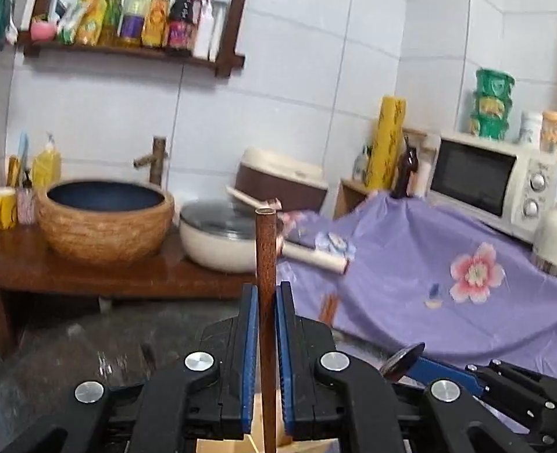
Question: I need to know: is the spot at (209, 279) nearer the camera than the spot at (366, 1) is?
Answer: Yes.

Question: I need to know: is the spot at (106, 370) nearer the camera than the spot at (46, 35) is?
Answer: Yes.

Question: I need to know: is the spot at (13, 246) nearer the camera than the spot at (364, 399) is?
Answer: No.

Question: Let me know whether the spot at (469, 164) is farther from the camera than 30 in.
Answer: Yes.

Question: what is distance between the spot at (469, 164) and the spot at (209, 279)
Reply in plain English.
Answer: The spot at (469, 164) and the spot at (209, 279) are 33.2 in apart.

